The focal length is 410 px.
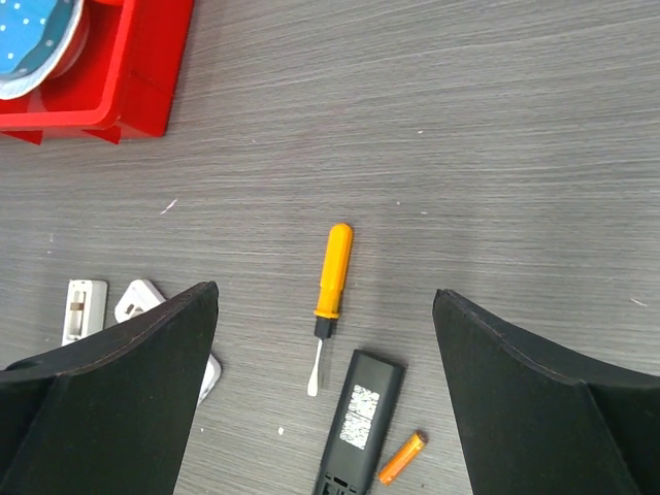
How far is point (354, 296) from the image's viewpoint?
31.5 centimetres

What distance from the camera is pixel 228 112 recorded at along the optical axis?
15.42 inches

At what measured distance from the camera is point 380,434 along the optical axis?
0.279 m

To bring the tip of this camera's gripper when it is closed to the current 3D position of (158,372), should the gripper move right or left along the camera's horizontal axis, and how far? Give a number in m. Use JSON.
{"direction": "left", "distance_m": 0.040}

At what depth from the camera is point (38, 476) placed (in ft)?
0.209

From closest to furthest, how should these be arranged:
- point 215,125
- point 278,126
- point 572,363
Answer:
1. point 572,363
2. point 278,126
3. point 215,125

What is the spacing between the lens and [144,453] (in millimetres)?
93

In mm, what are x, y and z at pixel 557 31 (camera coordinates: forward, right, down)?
(281, 159, -152)

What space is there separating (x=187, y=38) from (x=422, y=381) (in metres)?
0.411

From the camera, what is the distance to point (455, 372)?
0.123m

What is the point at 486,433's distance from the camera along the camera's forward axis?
0.324 ft

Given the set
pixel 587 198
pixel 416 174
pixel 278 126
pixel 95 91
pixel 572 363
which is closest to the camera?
pixel 572 363

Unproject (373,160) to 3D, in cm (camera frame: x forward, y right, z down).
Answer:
(32.4, 3.4, -6.9)

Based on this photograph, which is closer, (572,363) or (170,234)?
(572,363)

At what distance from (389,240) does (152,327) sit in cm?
22.9

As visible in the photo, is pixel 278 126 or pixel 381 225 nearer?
pixel 381 225

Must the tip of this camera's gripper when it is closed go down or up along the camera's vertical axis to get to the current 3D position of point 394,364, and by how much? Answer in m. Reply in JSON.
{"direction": "down", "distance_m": 0.064}

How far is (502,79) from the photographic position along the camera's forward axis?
29.2cm

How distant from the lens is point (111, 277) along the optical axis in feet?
1.394

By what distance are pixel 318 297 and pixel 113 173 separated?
0.288m

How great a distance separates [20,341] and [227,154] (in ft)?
1.137

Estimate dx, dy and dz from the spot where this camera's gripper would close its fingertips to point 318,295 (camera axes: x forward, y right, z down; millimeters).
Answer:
(177, -8, 21)

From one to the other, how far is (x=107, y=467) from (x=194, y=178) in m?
0.349

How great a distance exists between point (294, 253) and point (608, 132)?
9.46 inches

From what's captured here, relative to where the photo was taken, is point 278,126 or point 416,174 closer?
point 416,174

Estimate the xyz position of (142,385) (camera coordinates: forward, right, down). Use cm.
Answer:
(9.2, -4.3, 3.2)

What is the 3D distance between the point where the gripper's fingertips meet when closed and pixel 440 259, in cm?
16.5
